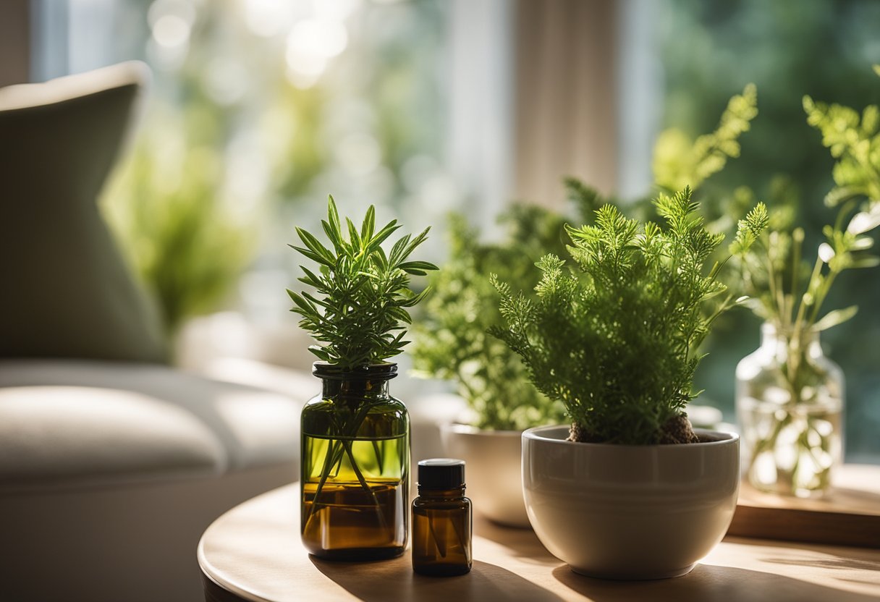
how wide the small amber essential oil bottle @ 442,519 is, in millimeters? Number only. 34
Looking at the amber glass bottle @ 354,466, how wide is it, in millimeters? Number only. 63
How long is the white ceramic pot @ 630,501, in millimeters? Number only. 118
Tell me how long the potted green plant @ 627,394 is, end to end. Answer in millimeters. Number only. 202
I'd like the real length of the amber glass bottle @ 354,466, please. Answer in millimeters. Number only. 113
Give an estimate of the overall length of the small amber essential oil bottle @ 442,519. Answer in millimeters. Number only. 68
